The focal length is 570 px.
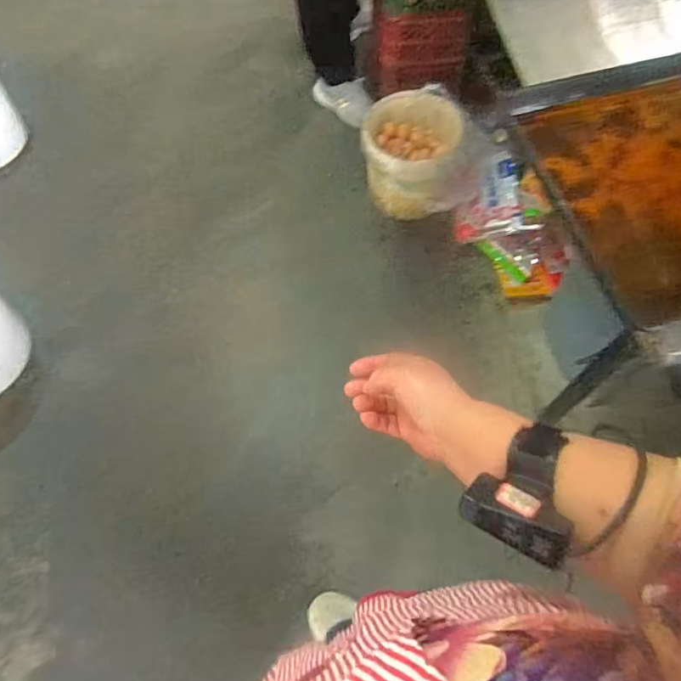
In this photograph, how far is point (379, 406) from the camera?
1.779 ft

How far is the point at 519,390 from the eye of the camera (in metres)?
1.432

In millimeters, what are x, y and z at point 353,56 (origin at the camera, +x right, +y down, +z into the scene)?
(44, -892, 1682)

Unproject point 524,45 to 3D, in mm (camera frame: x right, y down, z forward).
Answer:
(326, -520, 928)

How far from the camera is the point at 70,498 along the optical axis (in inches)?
52.39

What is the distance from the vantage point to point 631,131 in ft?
2.527

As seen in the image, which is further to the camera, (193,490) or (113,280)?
(113,280)

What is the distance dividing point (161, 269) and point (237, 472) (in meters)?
0.589

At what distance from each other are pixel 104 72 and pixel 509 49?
1523 millimetres

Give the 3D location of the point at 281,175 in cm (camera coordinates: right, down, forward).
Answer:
(-18.3, -52.8, 176.0)

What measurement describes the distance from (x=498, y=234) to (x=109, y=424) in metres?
1.081

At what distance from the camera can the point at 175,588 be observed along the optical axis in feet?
4.234

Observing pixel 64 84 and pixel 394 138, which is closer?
pixel 394 138

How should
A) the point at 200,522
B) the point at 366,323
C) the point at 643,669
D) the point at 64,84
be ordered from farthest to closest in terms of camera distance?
1. the point at 64,84
2. the point at 366,323
3. the point at 200,522
4. the point at 643,669

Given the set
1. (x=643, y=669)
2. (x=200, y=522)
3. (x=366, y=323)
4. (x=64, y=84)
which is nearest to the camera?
(x=643, y=669)

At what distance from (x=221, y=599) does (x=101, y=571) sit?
254 mm

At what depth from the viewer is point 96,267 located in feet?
5.153

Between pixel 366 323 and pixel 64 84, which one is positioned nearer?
pixel 366 323

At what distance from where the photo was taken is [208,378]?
4.632 feet

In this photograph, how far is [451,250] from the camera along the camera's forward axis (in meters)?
1.554

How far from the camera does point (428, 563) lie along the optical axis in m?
1.259

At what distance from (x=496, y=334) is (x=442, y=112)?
0.616 metres

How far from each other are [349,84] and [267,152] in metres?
0.340
